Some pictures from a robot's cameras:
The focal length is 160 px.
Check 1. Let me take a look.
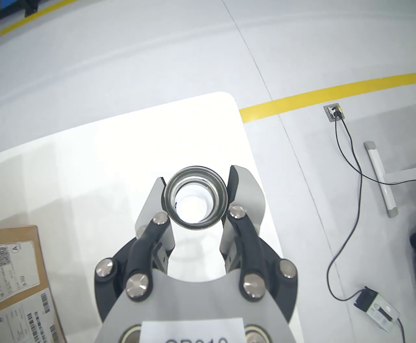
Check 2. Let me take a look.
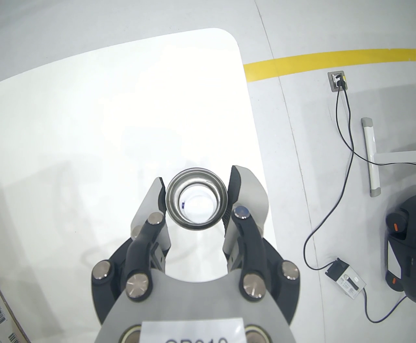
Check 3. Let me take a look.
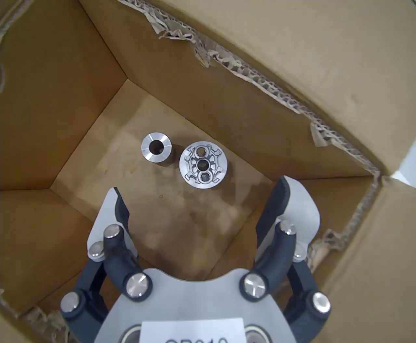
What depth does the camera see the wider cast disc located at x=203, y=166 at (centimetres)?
Roughly 18.8 centimeters from the viewpoint.
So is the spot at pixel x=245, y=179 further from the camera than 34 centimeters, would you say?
no
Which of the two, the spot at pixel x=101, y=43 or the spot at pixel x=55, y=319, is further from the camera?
My answer is the spot at pixel x=101, y=43.
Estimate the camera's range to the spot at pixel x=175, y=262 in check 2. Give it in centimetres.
Around 20.0 centimeters.
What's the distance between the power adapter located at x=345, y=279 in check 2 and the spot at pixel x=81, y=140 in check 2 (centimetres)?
It's about 144.8 centimeters.
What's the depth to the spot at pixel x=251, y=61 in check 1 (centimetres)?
Its depth is about 108.1 centimeters.
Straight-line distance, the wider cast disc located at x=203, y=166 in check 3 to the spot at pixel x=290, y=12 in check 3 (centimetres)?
Best guess: 14.8 centimeters.
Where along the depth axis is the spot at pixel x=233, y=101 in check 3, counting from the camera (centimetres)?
The camera is 13.2 centimeters from the spot at pixel x=233, y=101 in check 3.
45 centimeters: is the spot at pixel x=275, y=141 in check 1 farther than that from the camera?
yes
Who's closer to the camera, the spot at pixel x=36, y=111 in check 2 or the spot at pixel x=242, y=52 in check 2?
The closer one is the spot at pixel x=36, y=111 in check 2.
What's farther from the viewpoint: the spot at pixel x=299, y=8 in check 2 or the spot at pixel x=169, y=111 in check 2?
I'd go with the spot at pixel x=299, y=8 in check 2.
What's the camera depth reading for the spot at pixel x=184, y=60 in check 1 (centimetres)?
The depth is 108.3 centimeters.
